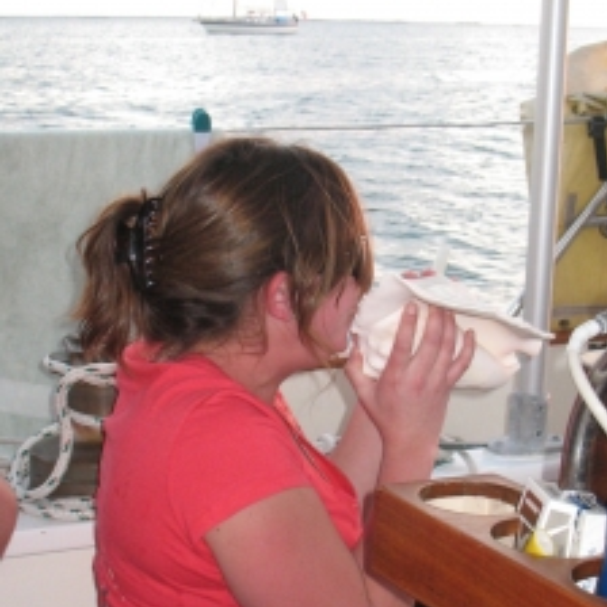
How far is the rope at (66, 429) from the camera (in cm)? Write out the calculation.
Edges: (73, 364), (48, 520)
Physical size ≈ 23.2 cm
Size in the image = √((73 − 48)² + (520 − 364)²) = 158 px
Focal length ≈ 1280 px
Depth = focal length × physical size ÷ size in the image = 1280 × 23.2 ÷ 158 = 187.9 cm
